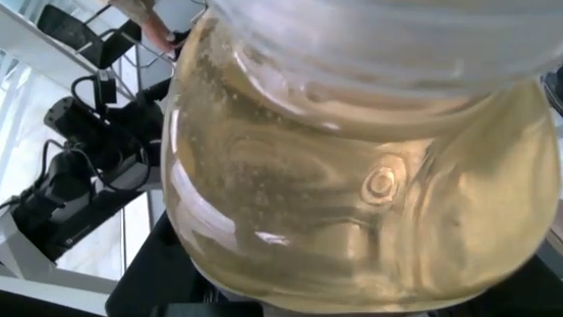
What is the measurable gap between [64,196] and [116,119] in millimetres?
134

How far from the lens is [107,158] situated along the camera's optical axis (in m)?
0.471

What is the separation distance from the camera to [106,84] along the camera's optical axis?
46.1 cm

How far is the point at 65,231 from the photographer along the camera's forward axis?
19.95 inches

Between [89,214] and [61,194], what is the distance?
5.3cm

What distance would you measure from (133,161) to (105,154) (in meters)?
0.038

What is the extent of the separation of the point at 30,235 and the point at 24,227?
1.6cm

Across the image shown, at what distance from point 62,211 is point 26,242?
0.202ft

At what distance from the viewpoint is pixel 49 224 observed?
19.41 inches

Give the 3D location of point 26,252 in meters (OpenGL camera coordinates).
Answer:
(-0.373, -0.138, -0.487)

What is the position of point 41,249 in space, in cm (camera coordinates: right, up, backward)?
(-36.4, -13.7, -50.3)

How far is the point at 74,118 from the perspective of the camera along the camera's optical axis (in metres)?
0.429

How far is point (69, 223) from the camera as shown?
0.504 metres

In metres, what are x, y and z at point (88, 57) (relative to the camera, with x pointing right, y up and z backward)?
(-1.265, 0.661, -2.174)

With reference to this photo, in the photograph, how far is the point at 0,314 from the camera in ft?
0.680

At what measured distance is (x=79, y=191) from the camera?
48.6 cm

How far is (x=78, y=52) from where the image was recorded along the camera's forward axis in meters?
2.140
